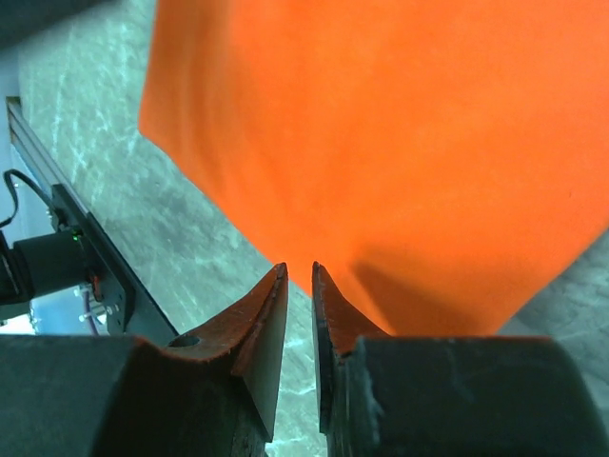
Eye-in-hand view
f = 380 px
find the forward offset of the orange t-shirt seen at (415,147) from the fingertips along the gripper's pointing direction
No need to be exact. Answer: Around 30 millimetres
How far does the orange t-shirt seen at (415,147) sit to either side of the jaws? No need to be exact. Answer: 43 millimetres to the right
